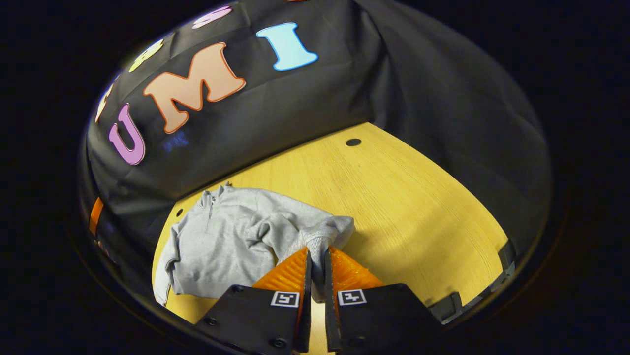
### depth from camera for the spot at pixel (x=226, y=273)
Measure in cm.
24.5 cm.

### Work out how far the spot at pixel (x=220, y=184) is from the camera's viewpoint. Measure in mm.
608 mm.

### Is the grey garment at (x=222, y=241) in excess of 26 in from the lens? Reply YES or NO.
NO.

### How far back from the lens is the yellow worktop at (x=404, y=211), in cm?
26.6 cm.

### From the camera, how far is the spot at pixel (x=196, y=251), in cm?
31.0 cm.

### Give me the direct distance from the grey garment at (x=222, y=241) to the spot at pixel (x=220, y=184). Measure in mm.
375 mm.

